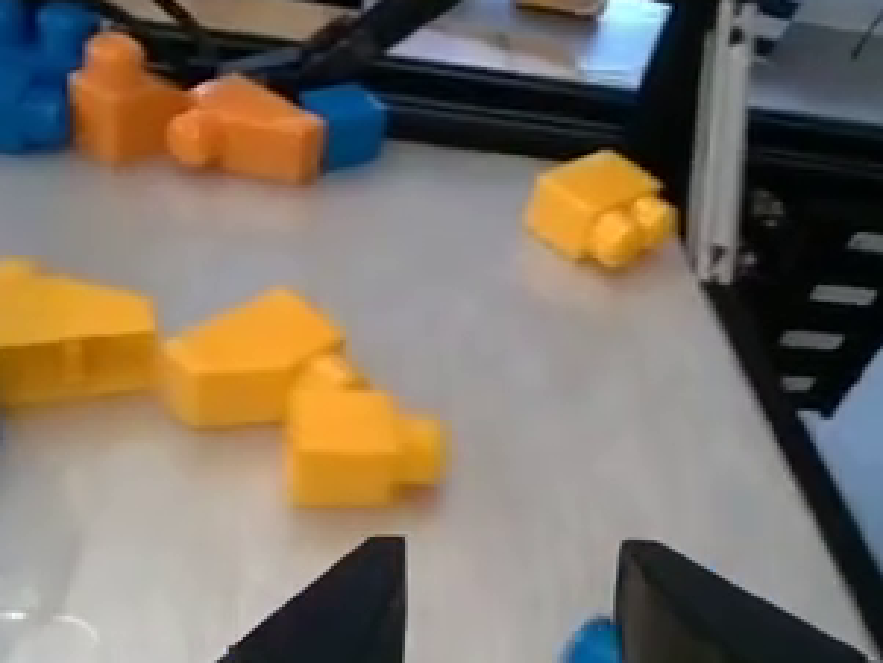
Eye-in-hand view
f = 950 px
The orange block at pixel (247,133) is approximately 5.0 centimetres in width.
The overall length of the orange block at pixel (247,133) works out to 7.3 centimetres.
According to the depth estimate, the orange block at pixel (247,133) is 47.9 centimetres from the camera.
